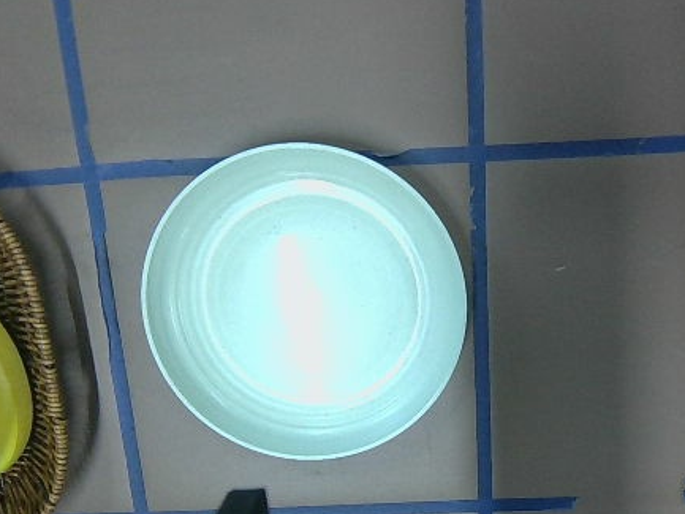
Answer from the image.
is the plate at x=306, y=288 thinner than 80 mm across
Answer:
No.
Along the viewing direction, how far away is the plate at x=306, y=288? A rough figure will do. Answer in a sentence.
Answer:
From the lens, the plate at x=306, y=288 is about 465 mm away.
